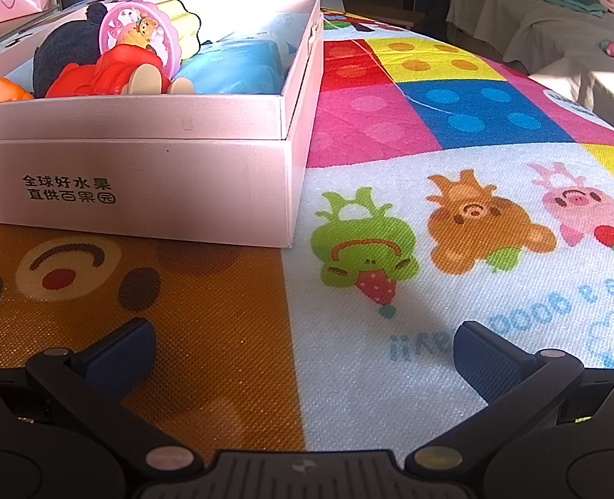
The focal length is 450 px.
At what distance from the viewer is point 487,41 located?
125.5 centimetres

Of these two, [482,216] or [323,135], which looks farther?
[323,135]

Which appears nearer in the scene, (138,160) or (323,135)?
(138,160)

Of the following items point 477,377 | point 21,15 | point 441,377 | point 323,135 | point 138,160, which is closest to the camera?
point 477,377

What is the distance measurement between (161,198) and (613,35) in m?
1.144

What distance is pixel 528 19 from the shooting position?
96.4cm

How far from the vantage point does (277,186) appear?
16.9 cm

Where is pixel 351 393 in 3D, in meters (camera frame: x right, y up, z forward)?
(0.014, -0.046, 0.141)

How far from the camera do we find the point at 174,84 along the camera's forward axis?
0.726ft

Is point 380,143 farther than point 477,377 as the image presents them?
Yes

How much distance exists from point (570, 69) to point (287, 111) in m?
0.872

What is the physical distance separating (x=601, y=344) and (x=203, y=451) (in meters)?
0.141

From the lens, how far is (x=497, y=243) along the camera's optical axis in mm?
184

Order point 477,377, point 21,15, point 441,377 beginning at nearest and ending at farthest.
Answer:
point 477,377 < point 441,377 < point 21,15

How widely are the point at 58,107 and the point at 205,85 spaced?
0.292ft

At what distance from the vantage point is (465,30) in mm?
1462

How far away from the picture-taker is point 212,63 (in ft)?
0.752

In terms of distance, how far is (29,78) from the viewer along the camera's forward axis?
0.251 m

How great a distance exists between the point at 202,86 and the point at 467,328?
17.8 centimetres

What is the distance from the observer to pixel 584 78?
2.350ft

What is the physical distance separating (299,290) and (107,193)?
0.292 ft

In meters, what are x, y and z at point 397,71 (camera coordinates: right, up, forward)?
(0.069, 0.135, 0.325)

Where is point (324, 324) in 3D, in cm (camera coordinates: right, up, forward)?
(0.6, -2.7, 16.2)
